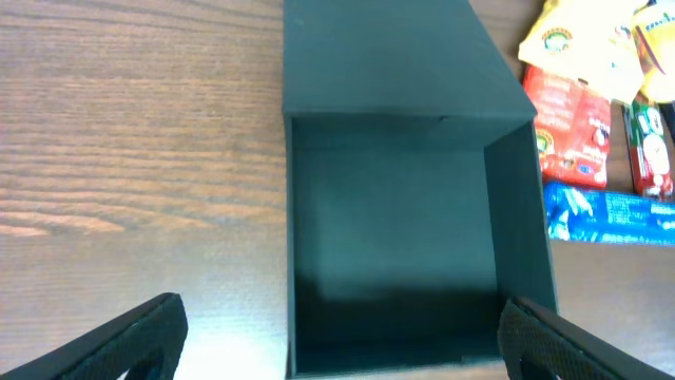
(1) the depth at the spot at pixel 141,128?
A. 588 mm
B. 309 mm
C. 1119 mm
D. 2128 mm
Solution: B. 309 mm
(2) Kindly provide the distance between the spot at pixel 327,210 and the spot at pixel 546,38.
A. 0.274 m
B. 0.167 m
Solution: A. 0.274 m
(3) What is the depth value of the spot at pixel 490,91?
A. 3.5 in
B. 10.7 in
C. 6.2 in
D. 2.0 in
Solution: B. 10.7 in
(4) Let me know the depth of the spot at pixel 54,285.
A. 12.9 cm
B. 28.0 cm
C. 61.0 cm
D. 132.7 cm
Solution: B. 28.0 cm
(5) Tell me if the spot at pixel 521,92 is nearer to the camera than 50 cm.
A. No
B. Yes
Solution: B. Yes
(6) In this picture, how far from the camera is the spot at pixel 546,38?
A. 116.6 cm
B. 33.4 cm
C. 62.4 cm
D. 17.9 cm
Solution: B. 33.4 cm
